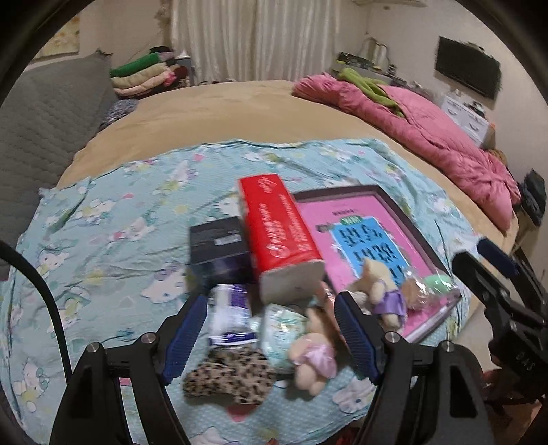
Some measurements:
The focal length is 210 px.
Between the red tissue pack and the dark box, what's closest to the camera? the red tissue pack
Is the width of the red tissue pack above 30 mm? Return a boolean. true
